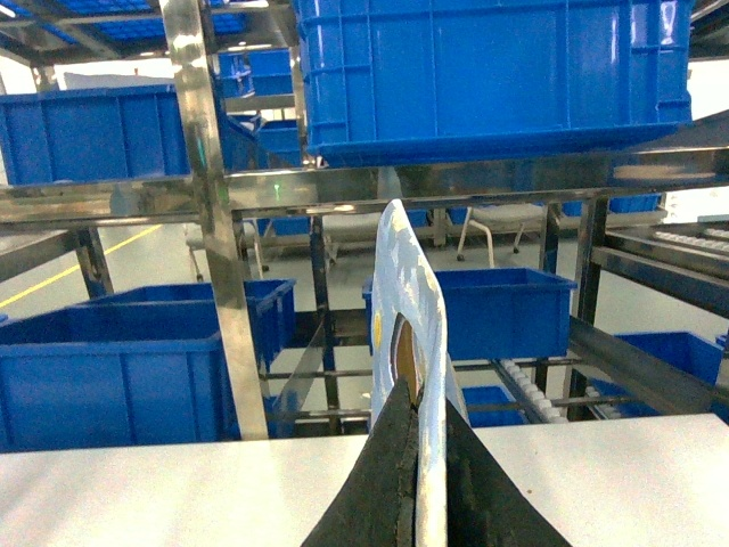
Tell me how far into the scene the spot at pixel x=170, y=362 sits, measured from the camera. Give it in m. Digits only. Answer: 0.664
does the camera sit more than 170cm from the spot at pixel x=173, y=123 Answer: nope
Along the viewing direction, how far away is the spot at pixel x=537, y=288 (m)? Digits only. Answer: 1.008
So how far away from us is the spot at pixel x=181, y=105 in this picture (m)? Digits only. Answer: 0.478
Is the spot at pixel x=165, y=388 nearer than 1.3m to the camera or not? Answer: yep
